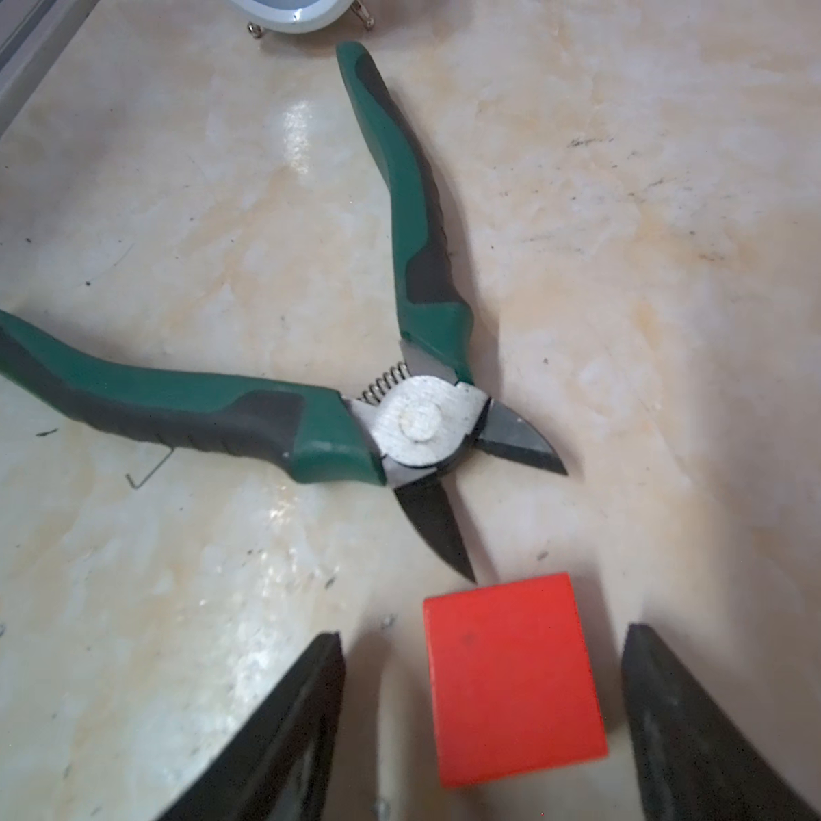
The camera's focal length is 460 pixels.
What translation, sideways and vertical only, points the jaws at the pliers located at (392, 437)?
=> 1.8 centimeters left; 3.2 centimeters up
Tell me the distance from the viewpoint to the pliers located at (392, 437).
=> 10.7 centimeters
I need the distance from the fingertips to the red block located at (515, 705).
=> 1.2 centimeters
